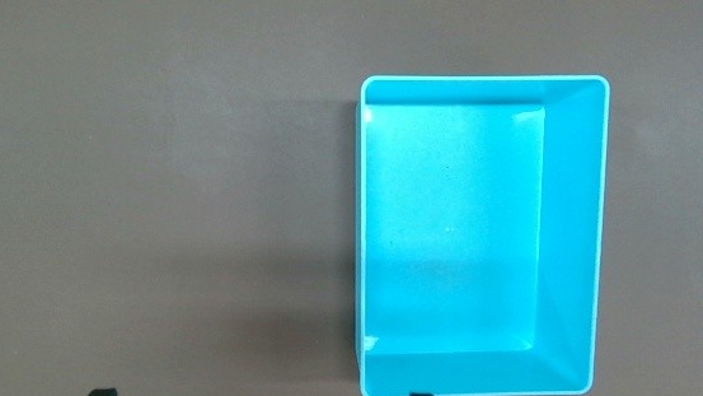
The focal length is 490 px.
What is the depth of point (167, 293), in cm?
57.9
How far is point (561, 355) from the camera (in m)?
0.545
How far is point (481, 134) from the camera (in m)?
0.571
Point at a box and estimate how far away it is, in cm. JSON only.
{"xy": [572, 236], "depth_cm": 52.3}
